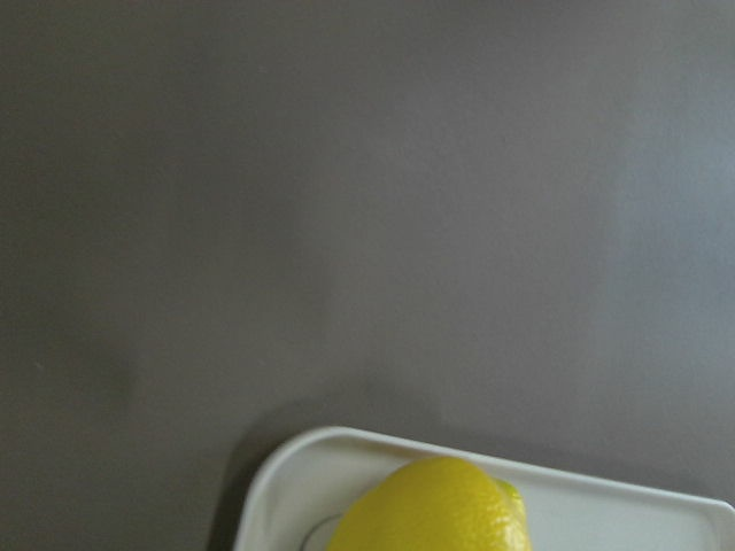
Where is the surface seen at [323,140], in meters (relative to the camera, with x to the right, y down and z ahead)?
(-0.018, -0.057, 0.220)

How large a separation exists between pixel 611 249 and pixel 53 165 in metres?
0.261

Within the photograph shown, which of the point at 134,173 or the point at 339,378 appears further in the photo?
the point at 339,378

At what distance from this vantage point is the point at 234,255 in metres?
0.205

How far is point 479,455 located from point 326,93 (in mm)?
173

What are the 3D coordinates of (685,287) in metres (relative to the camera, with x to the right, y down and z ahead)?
(0.185, 0.005, 0.311)

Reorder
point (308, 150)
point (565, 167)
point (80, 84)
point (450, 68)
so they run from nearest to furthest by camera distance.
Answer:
point (80, 84)
point (308, 150)
point (450, 68)
point (565, 167)

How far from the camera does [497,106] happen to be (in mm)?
257

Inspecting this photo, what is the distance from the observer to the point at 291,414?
21.5cm

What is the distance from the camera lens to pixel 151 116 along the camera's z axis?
0.635 feet

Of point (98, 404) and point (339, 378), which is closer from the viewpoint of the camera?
point (98, 404)

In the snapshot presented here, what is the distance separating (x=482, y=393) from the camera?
252 mm

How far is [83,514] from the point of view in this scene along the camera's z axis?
7.19 inches

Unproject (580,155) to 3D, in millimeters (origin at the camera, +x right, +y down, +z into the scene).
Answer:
(111, -64, 279)

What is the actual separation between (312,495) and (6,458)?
4.28 inches

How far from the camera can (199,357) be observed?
0.654 ft

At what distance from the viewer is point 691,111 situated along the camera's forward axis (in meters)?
0.315

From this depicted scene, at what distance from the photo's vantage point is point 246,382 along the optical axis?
207mm

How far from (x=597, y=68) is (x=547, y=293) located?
0.410ft

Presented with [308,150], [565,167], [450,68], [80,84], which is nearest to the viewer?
[80,84]

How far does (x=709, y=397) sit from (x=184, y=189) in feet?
1.037

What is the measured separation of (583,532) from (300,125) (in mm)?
240

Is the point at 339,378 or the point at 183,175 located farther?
the point at 339,378
